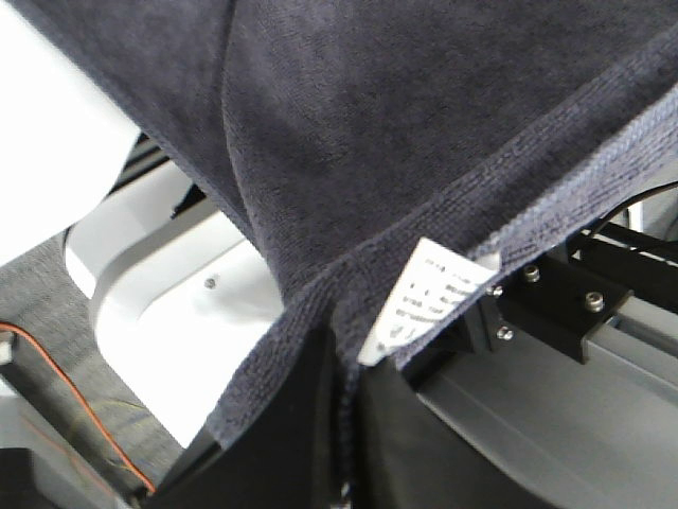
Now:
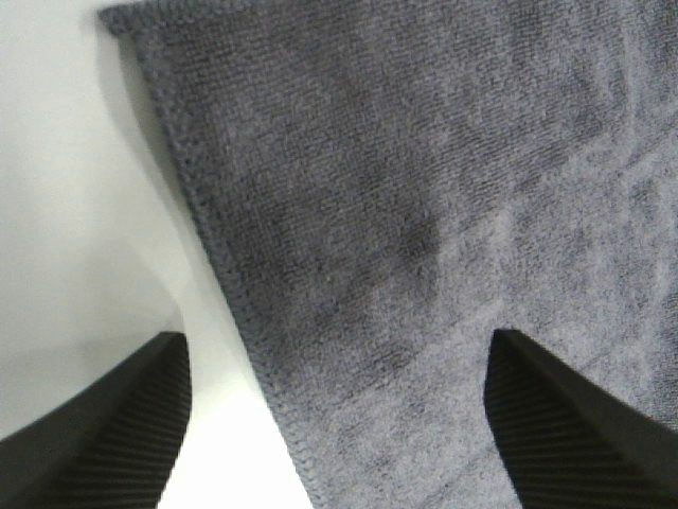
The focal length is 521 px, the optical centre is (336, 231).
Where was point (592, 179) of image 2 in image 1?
out of view
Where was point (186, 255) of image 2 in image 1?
out of view
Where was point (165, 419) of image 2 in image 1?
on the gripper
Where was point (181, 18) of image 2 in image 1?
out of view
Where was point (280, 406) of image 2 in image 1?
out of view
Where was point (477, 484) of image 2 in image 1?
out of view
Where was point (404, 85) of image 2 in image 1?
out of view
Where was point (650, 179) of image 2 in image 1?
out of view
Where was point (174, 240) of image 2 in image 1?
out of view
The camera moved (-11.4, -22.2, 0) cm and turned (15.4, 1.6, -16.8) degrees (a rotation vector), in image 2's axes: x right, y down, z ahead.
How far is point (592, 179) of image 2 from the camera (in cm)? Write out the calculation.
Same point in image 1: out of view, so can't triangulate
Depth by eye ≈ 17.4 cm
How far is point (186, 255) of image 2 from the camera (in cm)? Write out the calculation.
Same point in image 1: out of view, so can't triangulate
Depth by eye ≈ 11.7 cm
